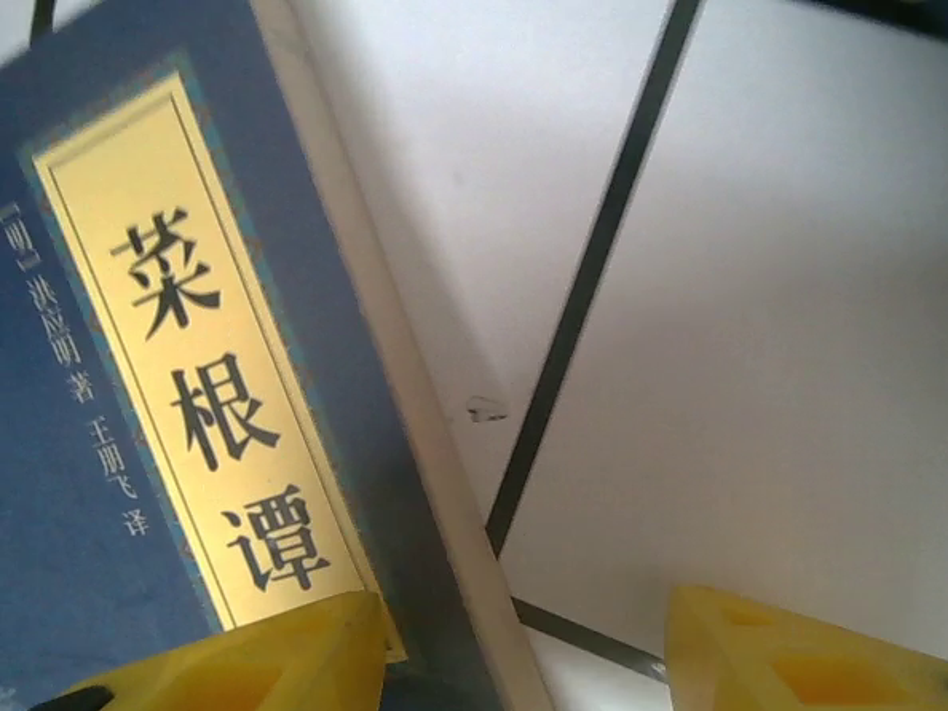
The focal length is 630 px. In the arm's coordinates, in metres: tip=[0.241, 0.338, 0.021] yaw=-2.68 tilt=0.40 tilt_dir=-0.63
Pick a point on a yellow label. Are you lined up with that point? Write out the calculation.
Yellow label: pixel (133, 187)
Where the gripper would land: (533, 599)
Error right in the picture ≈ -0.056 m
Error up in the picture ≈ 0.065 m
Picture right, in the arm's axes = (cos(yaw), sin(yaw)) = (cos(-2.68), sin(-2.68)) = (-0.895, -0.445)
Picture up, in the arm's axes = (-sin(yaw), cos(yaw)) = (0.445, -0.895)
Move = error right · picture right + error up · picture up = -0.056 · (-0.895, -0.445) + 0.065 · (0.445, -0.895) = (0.079, -0.033) m
Target = tip + move = (0.241, 0.338) + (0.079, -0.033) = (0.320, 0.305) m
Distance to move = √(0.079² + (-0.033)²) = 0.086 m
Lined up (within 0.02 m)? 0.086 ≥ 0.02, so no
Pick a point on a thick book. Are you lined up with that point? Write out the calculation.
Thick book: pixel (229, 458)
Where the gripper would land: (533, 599)
Error right in the picture ≈ -0.044 m
Error up in the picture ≈ 0.024 m
Picture right, in the arm's axes = (cos(yaw), sin(yaw)) = (cos(-2.68), sin(-2.68)) = (-0.895, -0.445)
Picture up, in the arm's axes = (-sin(yaw), cos(yaw)) = (0.445, -0.895)
Move = error right · picture right + error up · picture up = -0.044 · (-0.895, -0.445) + 0.024 · (0.445, -0.895) = (0.050, -0.002) m
Target = tip + move = (0.241, 0.338) + (0.050, -0.002) = (0.291, 0.336) m
Distance to move = √(0.050² + (-0.002)²) = 0.050 m
Lined up (within 0.02 m)? 0.050 ≥ 0.02, so no
